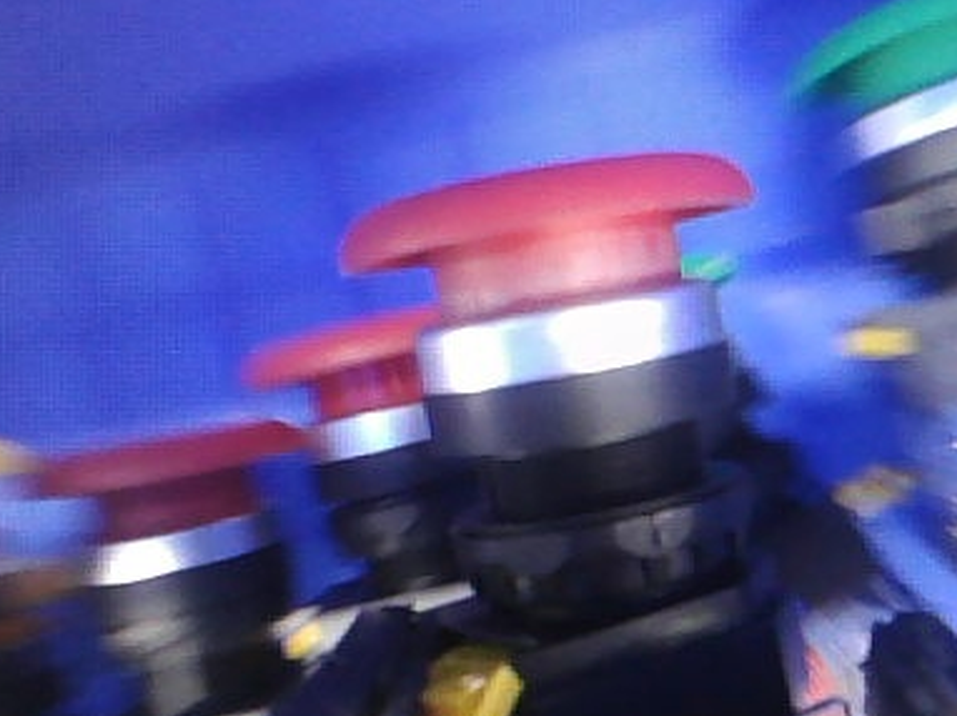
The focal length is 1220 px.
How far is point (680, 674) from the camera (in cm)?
10.8
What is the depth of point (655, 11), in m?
0.18
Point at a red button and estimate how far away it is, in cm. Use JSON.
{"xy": [559, 234], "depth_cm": 10.8}
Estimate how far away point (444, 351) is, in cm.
11.1
